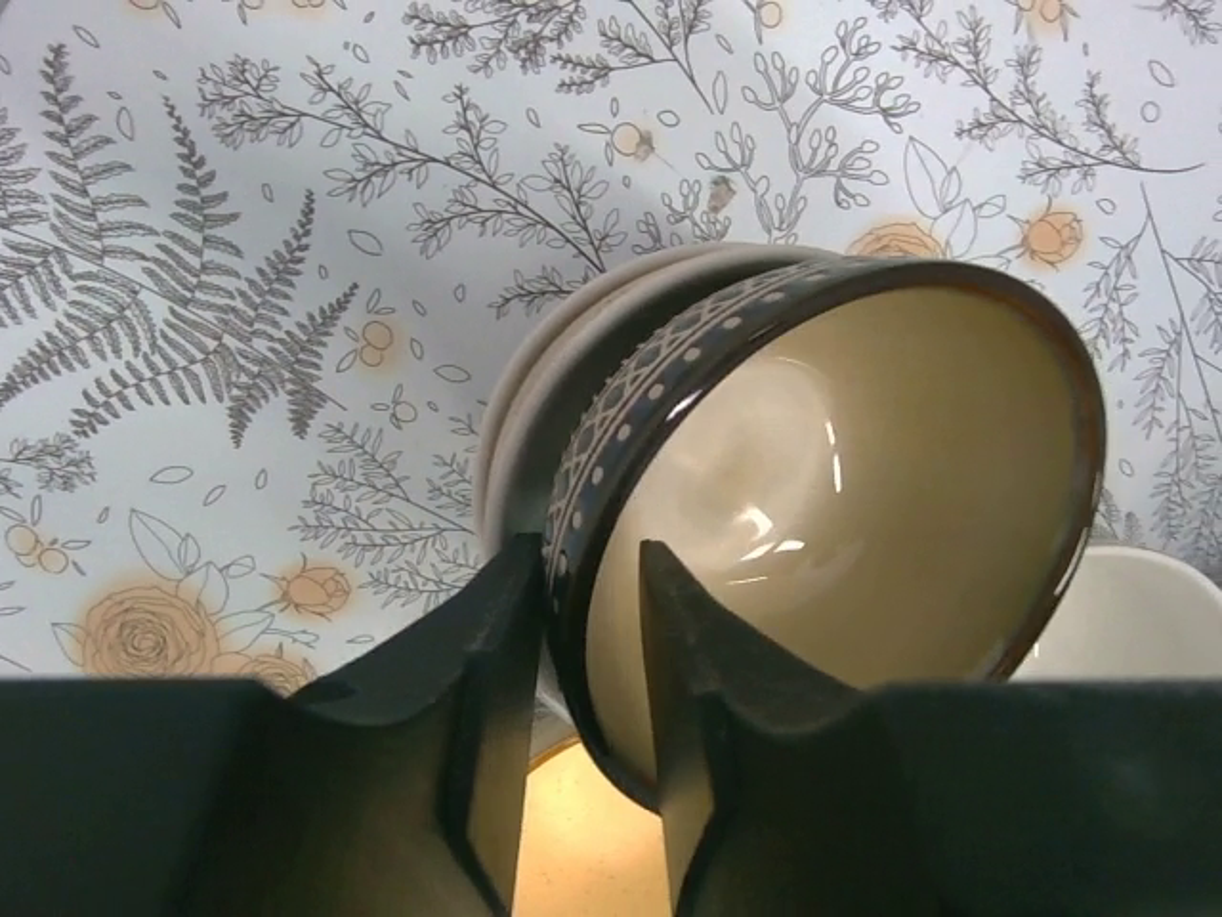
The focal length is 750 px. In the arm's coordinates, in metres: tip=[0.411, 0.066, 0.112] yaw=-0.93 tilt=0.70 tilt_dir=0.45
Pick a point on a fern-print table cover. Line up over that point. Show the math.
Fern-print table cover: at (294, 218)
Spot straight below the gripper: (589, 556)
Gap right in the picture ≈ -0.072 m
Gap up in the picture ≈ 0.075 m
Picture right, in the arm's axes = (cos(yaw), sin(yaw)) = (cos(-0.93), sin(-0.93)) = (0.598, -0.802)
Picture up, in the arm's axes = (-sin(yaw), cos(yaw)) = (0.802, 0.598)
Move = gap right · picture right + gap up · picture up = -0.072 · (0.598, -0.802) + 0.075 · (0.802, 0.598) = (0.017, 0.103) m
New position = tip + move = (0.411, 0.066) + (0.017, 0.103) = (0.428, 0.169) m
Distance to move = √(0.017² + 0.103²) = 0.104 m
Lined up before moving (within 0.02 m)? 0.104 ≥ 0.02, so no
